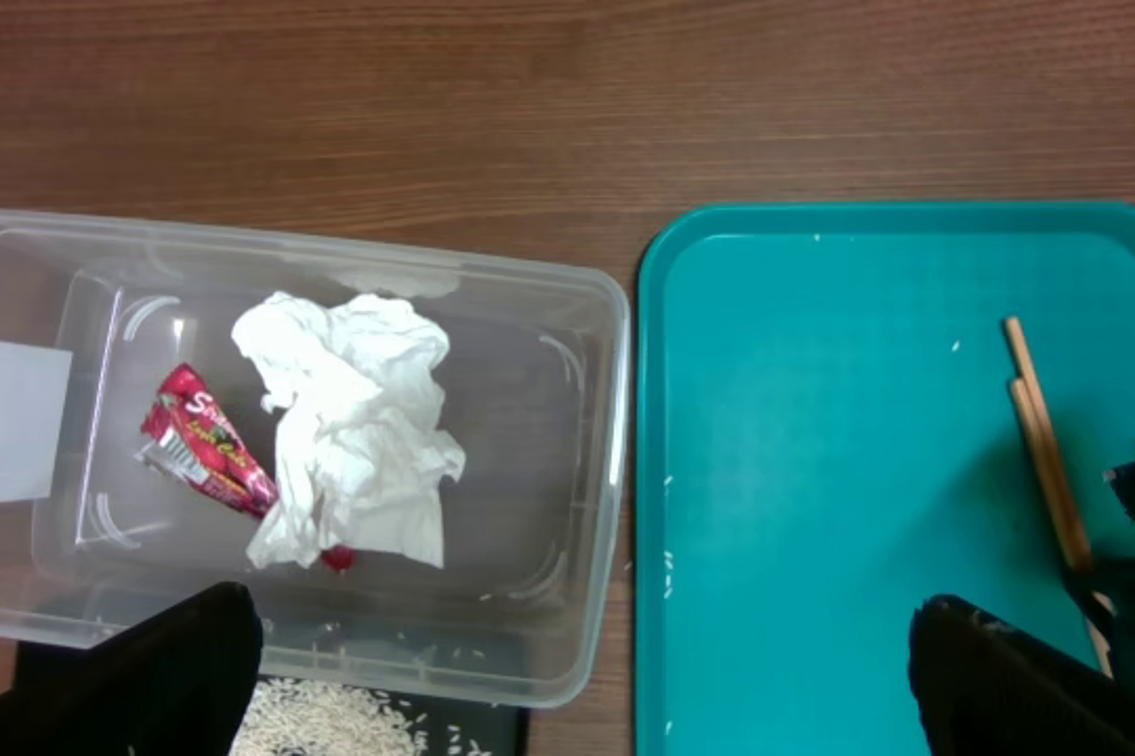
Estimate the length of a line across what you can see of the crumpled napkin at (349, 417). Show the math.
True size ≈ 12.9 cm
Endpoints: (342, 303), (359, 548)
Size in pixels = √((359 − 342)² + (548 − 303)²) = 246 px
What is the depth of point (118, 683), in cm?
6.7
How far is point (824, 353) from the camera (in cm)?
38.6
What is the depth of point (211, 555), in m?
0.39
